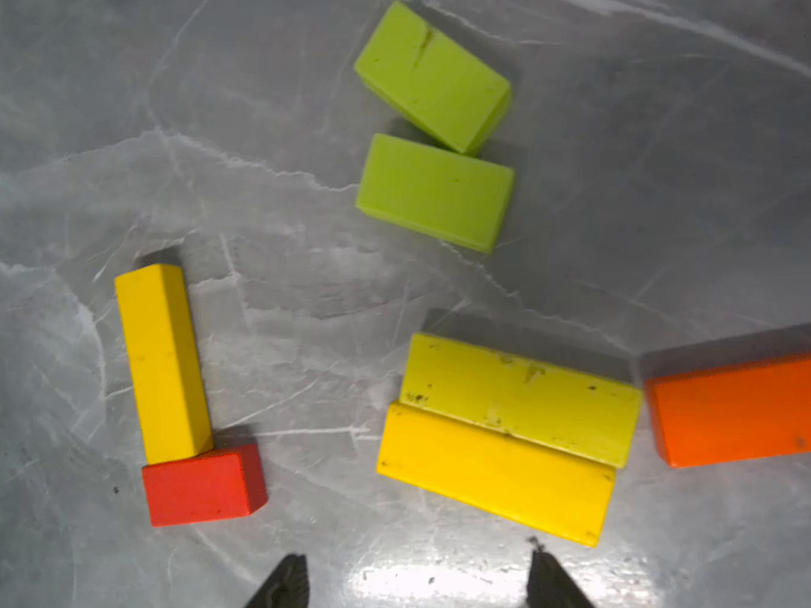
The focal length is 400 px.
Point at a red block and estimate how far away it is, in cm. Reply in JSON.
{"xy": [202, 485], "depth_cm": 19.6}
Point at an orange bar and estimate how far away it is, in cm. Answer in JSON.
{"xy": [810, 400], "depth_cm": 13.5}
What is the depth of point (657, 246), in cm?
15.7
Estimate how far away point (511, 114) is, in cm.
16.9
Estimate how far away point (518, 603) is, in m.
0.17
